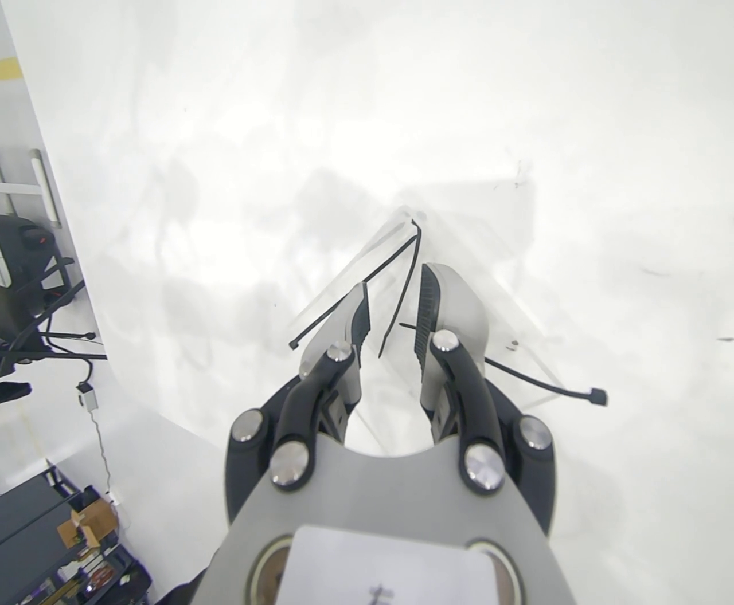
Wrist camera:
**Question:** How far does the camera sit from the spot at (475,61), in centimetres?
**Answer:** 11.4 cm

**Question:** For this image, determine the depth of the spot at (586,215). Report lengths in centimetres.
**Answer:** 11.2 cm

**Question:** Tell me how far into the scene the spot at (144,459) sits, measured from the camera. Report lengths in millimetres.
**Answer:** 2209 mm

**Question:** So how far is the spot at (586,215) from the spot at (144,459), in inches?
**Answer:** 134.8 in

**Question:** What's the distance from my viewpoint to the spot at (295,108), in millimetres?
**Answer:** 154 mm

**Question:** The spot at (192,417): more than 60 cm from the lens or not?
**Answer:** no

